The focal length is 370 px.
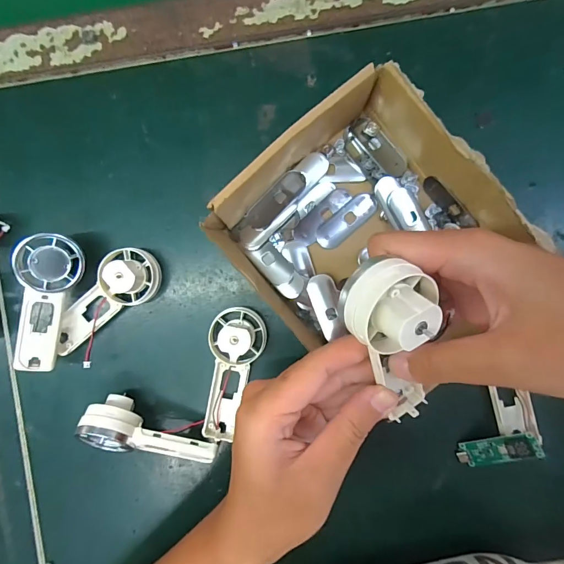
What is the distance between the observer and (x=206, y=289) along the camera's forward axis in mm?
273

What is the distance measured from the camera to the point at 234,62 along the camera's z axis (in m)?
0.266

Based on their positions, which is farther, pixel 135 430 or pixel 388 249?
pixel 135 430

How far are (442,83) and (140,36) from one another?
0.217m

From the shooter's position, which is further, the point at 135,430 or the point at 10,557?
the point at 10,557

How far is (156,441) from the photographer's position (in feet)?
0.824

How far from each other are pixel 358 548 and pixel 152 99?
37.0 cm

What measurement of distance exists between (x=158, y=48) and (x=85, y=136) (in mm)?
83

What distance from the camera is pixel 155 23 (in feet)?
0.882

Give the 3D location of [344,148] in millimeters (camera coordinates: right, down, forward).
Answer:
(44, -94, 262)

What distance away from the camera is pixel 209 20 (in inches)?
10.45

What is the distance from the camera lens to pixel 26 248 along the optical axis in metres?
0.239

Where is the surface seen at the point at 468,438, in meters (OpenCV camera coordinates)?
(0.134, 0.112, 0.268)

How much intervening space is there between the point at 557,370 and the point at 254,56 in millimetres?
261

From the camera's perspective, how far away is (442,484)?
26.8 cm

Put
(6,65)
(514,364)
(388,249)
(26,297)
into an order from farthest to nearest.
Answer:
(6,65) → (26,297) → (388,249) → (514,364)

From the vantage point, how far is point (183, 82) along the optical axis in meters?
0.268

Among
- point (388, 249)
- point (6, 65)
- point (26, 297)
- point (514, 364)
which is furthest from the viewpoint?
point (6, 65)

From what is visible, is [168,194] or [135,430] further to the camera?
[168,194]

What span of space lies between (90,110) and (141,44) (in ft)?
0.194

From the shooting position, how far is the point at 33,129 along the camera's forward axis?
271 millimetres

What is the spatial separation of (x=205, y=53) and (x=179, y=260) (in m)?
0.149

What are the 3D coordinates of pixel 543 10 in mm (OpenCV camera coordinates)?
(180, -187, 257)
